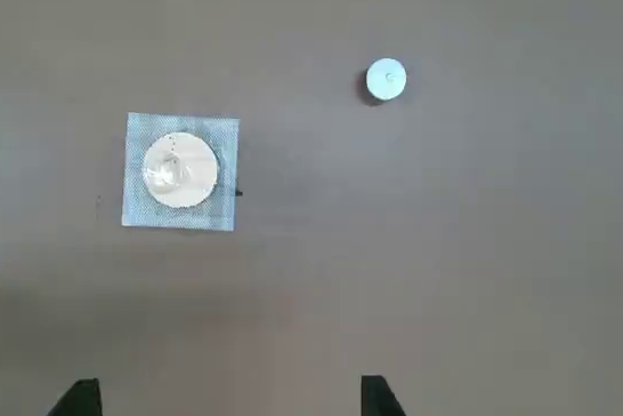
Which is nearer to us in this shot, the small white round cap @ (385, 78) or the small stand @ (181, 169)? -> the small stand
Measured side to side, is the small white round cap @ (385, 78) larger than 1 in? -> yes
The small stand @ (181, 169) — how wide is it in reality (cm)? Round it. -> 8 cm
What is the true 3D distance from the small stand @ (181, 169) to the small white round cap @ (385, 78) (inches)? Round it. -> 11 in
